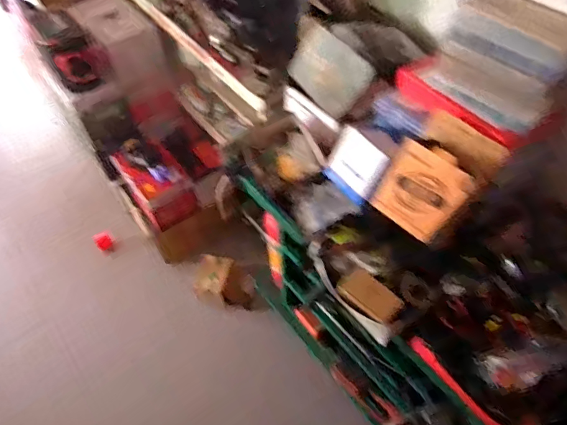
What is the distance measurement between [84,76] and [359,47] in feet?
3.091

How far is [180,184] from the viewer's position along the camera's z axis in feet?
5.161

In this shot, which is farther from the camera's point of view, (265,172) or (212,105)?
(212,105)

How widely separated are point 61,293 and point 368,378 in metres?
1.594

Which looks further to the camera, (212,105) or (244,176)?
(212,105)

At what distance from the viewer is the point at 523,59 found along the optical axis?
0.719 m

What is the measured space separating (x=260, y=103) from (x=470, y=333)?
2.338 feet

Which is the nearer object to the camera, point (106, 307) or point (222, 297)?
point (222, 297)

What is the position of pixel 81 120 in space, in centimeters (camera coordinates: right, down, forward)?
(-67.3, -30.6, 148.4)

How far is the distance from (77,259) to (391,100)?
1.875 m

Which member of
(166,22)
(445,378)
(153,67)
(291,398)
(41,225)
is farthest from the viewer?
(41,225)

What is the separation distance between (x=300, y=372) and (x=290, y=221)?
976 millimetres

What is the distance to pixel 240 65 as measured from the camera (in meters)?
1.224

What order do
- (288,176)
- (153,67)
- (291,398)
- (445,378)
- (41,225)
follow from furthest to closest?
(41,225), (291,398), (153,67), (288,176), (445,378)

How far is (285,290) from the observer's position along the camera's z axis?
1.448m

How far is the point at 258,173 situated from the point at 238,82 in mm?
311

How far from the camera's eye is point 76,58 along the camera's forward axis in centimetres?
138.5

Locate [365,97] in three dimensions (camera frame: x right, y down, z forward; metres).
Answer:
(0.169, -0.238, 0.920)

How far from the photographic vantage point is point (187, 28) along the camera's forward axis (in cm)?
125.9

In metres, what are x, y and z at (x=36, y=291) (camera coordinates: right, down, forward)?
(-1.129, 0.359, 2.033)

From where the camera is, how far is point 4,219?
80.07 inches

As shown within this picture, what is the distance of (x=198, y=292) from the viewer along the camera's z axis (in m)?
1.627

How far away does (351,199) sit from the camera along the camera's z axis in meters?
0.856
